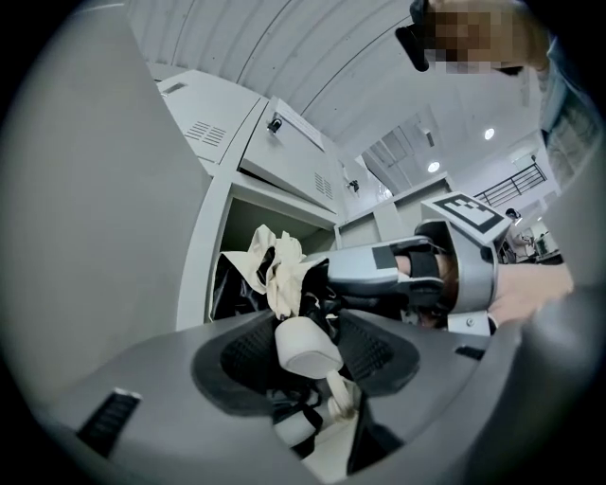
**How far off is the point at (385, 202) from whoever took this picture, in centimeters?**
26 centimeters

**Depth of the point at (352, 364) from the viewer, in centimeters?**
7 centimeters

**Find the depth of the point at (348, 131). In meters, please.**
1.30 meters

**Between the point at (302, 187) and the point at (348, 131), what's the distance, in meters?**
1.58 meters

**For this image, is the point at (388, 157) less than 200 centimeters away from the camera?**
No

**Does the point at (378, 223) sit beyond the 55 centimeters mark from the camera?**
No

